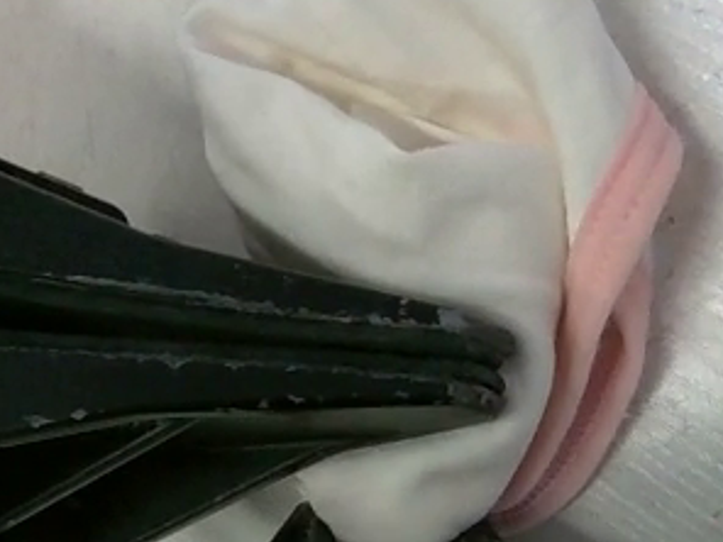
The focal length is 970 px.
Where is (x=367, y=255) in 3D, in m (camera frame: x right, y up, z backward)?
(0.001, 0.002, -0.121)

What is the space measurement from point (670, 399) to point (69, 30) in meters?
0.149

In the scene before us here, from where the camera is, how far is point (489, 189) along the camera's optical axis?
0.395ft

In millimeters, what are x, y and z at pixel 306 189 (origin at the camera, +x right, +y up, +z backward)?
(-7, 10, -124)

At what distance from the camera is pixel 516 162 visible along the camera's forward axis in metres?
0.121

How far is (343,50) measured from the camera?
0.436 feet

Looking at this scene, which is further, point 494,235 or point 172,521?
point 172,521

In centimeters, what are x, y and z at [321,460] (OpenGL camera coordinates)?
(-0.5, -2.6, -12.8)

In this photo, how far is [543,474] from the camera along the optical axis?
12.9 centimetres

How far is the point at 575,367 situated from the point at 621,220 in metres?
0.020

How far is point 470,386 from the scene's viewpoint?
116 mm

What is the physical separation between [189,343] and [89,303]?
1.2 centimetres

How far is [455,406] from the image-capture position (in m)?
0.113

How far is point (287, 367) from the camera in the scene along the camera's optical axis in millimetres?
108

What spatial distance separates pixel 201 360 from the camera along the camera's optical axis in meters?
0.107

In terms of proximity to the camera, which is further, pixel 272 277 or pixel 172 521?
pixel 172 521

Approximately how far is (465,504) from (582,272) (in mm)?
34

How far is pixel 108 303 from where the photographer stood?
0.352 ft

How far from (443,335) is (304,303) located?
1.7 cm

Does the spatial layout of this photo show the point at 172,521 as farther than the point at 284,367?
Yes
